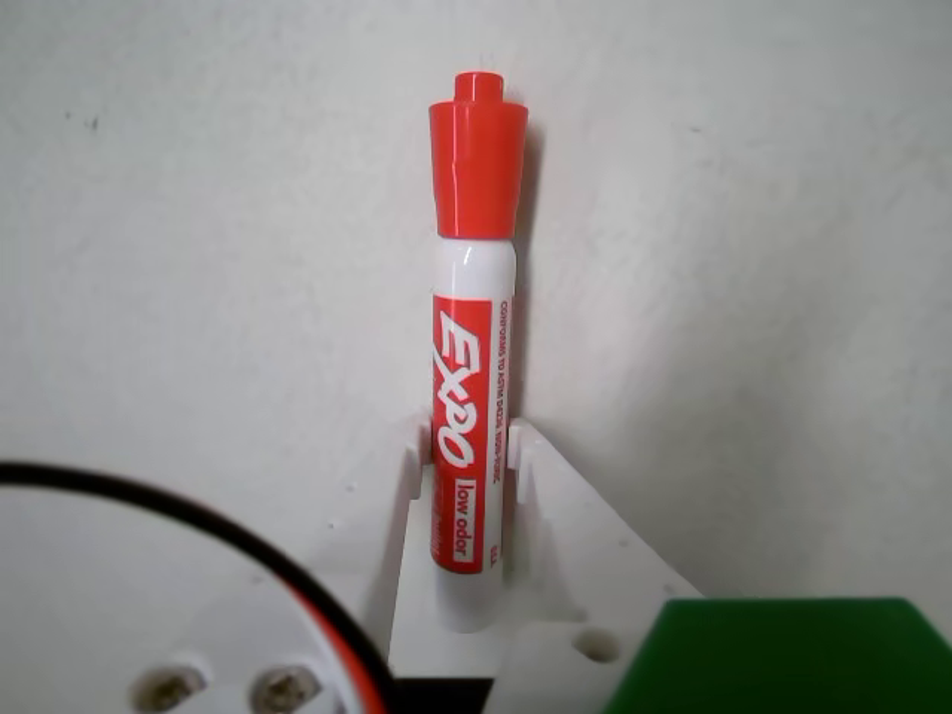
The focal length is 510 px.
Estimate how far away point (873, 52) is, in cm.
10.9
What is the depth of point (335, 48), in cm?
12.3
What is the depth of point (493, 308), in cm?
12.4
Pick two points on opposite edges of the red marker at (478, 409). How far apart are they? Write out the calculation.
Real size ≈ 14.7 cm
Edge pixels: (478, 73), (478, 628)
Size in the image = 628 - 73 = 555 px
